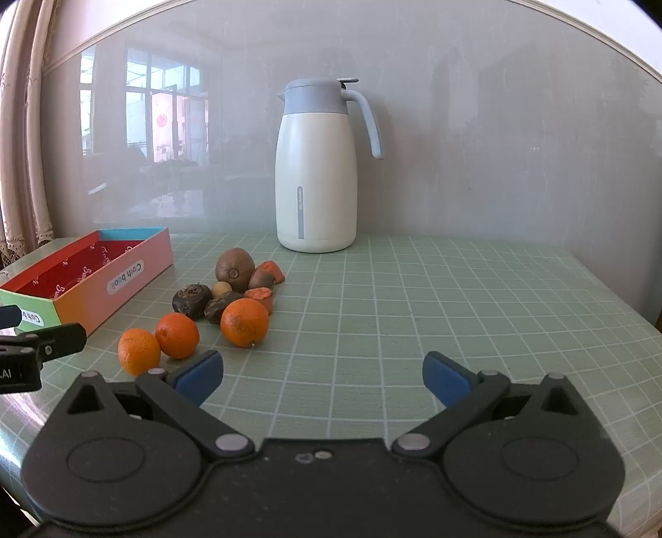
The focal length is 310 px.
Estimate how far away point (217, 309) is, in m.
0.275
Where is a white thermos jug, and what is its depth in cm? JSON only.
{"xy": [315, 155], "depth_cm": 40.6}
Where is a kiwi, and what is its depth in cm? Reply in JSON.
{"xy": [235, 266], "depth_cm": 33.0}
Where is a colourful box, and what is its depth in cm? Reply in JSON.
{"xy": [93, 275], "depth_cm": 26.3}
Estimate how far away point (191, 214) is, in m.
0.597
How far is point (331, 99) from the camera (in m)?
0.383
